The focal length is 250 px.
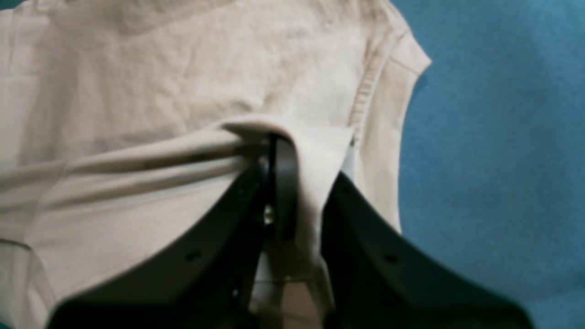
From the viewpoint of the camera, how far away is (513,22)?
127 mm

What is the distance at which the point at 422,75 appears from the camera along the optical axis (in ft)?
0.432

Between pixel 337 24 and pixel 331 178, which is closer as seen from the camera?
pixel 331 178

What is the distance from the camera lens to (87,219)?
140 mm

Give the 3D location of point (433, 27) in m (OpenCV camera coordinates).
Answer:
(0.076, -0.074, 0.134)

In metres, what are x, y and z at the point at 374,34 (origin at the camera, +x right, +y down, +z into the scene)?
(0.043, -0.069, 0.132)

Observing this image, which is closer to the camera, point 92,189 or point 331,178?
point 331,178

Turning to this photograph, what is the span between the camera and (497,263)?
11.0 cm

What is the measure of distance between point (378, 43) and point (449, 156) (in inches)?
2.67

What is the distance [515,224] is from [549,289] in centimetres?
2.9

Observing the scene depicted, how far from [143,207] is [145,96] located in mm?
68

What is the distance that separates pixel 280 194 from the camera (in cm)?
9.2

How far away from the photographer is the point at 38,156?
15.8cm

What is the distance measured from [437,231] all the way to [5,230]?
241mm

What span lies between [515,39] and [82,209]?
0.820ft

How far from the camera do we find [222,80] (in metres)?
0.144

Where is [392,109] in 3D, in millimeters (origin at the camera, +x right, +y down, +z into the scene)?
(51, -28, 127)

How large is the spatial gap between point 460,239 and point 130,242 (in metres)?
0.164

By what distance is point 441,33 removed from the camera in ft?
0.437

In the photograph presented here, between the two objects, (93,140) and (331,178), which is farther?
(93,140)

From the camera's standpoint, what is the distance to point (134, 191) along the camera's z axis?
13.9cm
